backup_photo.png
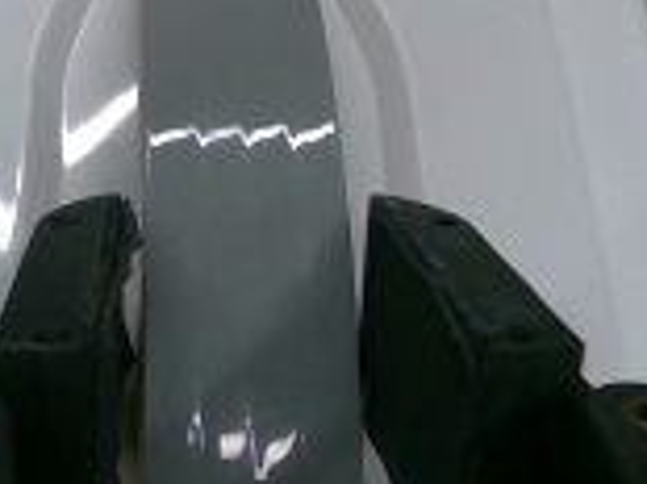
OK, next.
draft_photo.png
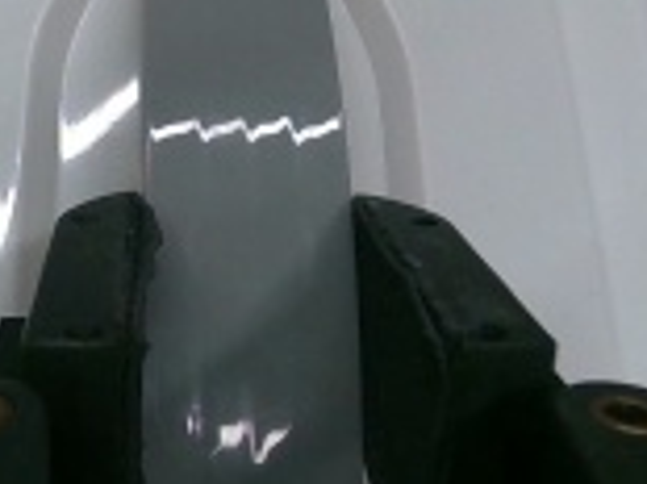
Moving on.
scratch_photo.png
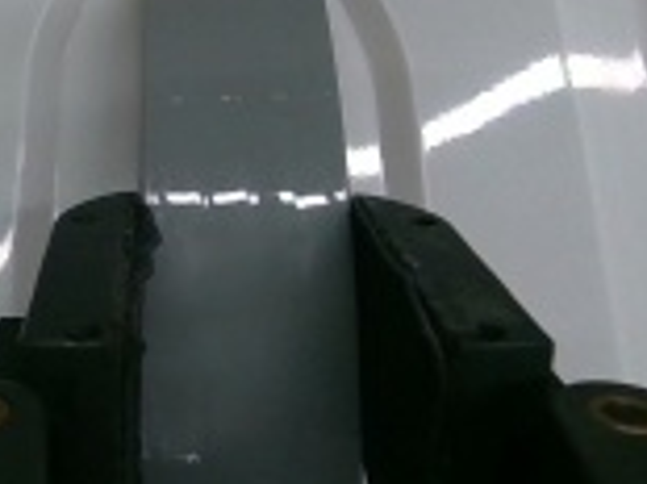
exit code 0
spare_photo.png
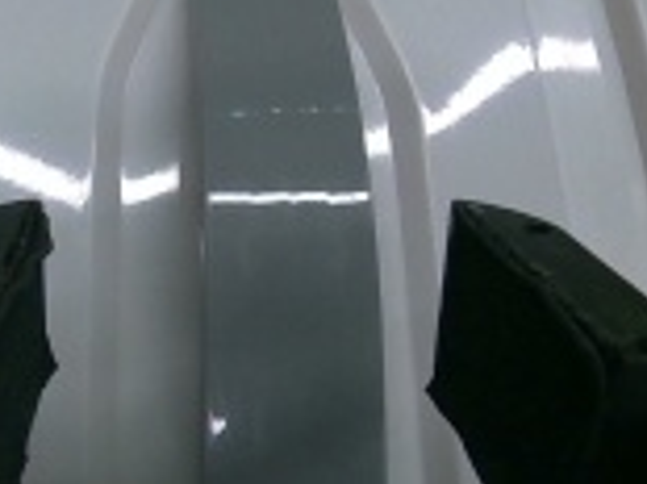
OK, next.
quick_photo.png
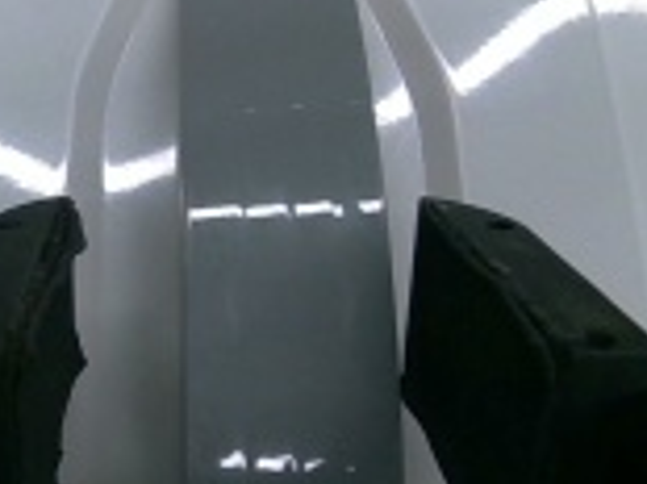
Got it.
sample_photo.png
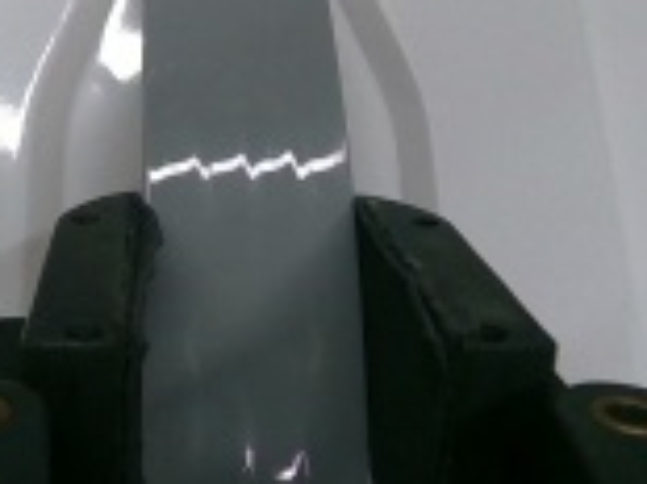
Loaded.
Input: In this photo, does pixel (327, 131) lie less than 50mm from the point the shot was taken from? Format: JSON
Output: {"estimate": false}
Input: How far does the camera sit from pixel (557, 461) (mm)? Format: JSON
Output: {"estimate_mm": 68}
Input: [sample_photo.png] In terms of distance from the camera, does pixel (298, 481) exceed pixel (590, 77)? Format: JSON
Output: {"estimate": false}
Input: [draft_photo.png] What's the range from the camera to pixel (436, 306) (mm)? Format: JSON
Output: {"estimate_mm": 84}
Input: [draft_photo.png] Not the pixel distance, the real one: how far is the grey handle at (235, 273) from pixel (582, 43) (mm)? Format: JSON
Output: {"estimate_mm": 110}
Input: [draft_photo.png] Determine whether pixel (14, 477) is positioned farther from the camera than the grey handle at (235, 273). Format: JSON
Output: {"estimate": false}
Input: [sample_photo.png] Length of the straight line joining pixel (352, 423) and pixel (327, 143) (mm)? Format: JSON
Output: {"estimate_mm": 31}
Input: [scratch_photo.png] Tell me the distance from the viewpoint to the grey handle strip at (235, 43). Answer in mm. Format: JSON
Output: {"estimate_mm": 141}
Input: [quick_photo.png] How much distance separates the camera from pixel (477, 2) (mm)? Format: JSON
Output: {"estimate_mm": 151}
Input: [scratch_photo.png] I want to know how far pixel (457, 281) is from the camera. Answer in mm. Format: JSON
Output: {"estimate_mm": 89}
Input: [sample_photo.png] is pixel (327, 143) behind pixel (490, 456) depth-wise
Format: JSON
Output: {"estimate": true}
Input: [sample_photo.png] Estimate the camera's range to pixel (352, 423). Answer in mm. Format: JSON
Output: {"estimate_mm": 92}
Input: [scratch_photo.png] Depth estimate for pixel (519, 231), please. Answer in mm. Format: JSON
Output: {"estimate_mm": 180}
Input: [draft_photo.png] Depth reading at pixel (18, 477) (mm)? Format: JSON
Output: {"estimate_mm": 61}
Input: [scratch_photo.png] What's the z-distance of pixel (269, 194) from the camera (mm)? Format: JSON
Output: {"estimate_mm": 113}
